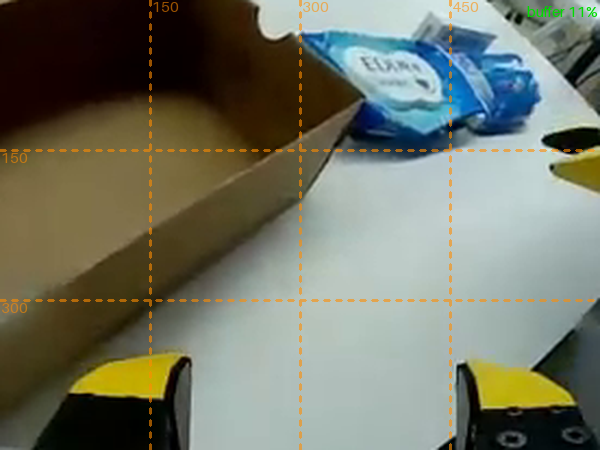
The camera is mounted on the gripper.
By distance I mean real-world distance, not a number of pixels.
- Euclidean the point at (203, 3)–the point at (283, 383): 24.1 centimetres.
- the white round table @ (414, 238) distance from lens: 32.7 centimetres.
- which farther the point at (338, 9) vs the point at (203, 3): The point at (338, 9).
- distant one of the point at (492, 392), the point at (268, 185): The point at (268, 185).
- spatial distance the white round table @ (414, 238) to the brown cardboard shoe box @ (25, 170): 26.4 centimetres.
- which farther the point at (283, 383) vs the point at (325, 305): The point at (325, 305).
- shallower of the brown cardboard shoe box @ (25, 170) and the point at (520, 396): The point at (520, 396).
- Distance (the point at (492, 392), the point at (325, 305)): 18.0 centimetres.
